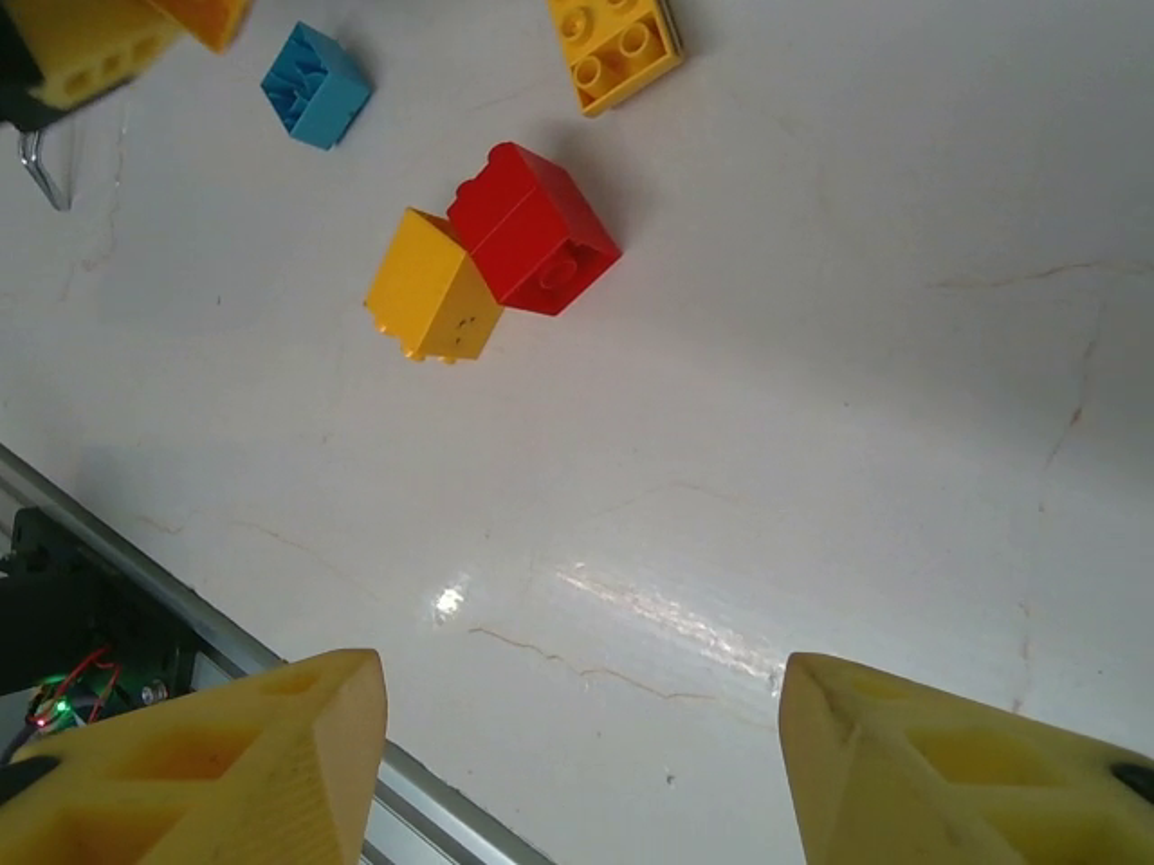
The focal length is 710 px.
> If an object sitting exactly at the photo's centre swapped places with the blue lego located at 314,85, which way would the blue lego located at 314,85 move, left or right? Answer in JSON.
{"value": "right"}
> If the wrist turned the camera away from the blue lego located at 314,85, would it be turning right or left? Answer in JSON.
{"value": "right"}
